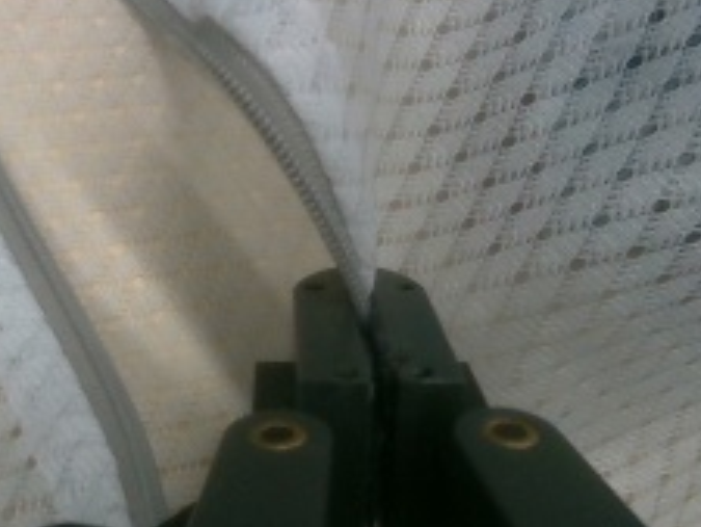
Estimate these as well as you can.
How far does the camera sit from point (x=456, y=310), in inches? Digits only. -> 5.5
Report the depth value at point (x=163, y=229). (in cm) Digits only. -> 11.8
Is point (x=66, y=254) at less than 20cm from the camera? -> yep
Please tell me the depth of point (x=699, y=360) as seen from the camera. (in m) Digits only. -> 0.145
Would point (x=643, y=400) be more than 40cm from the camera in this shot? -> nope
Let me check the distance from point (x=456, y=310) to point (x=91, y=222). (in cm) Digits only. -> 7.3
